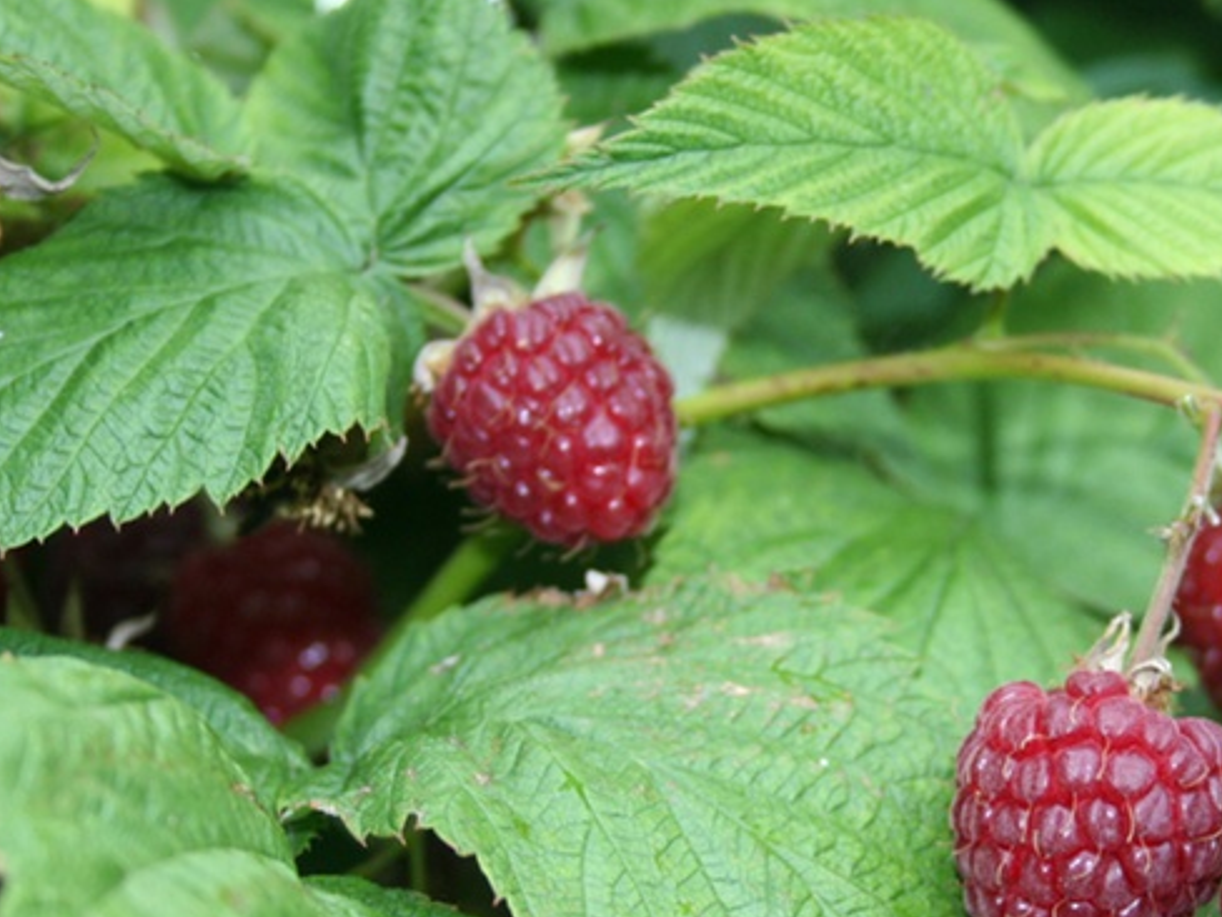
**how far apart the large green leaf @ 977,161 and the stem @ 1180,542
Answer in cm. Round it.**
4 cm

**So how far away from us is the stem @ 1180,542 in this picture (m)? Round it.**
0.22 m

